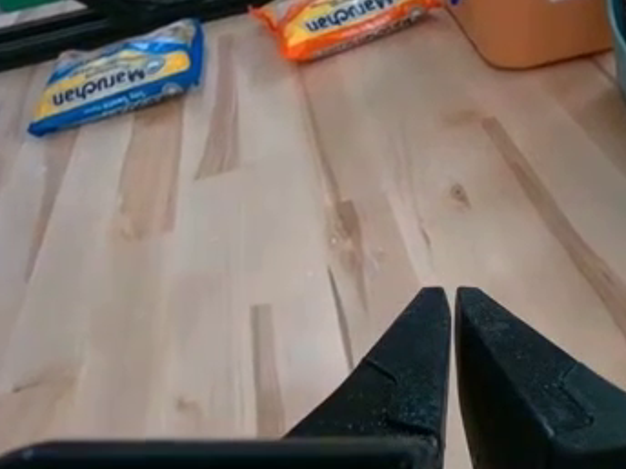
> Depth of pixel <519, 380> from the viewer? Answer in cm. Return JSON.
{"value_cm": 7}
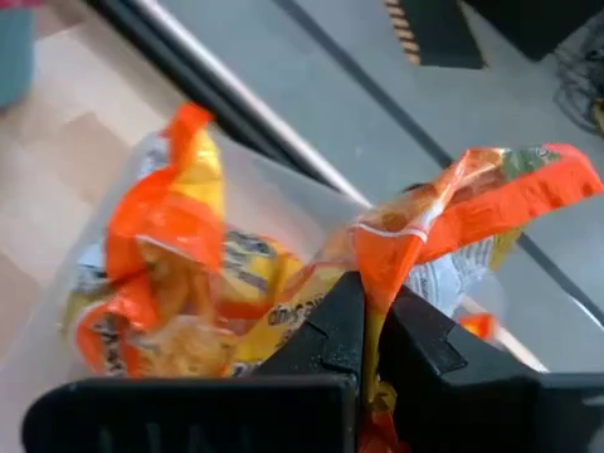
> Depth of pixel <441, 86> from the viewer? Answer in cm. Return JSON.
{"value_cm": 172}
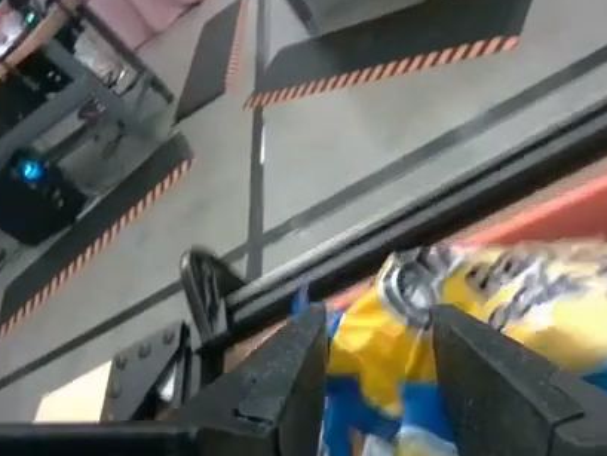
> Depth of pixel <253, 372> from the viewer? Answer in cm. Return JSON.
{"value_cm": 7}
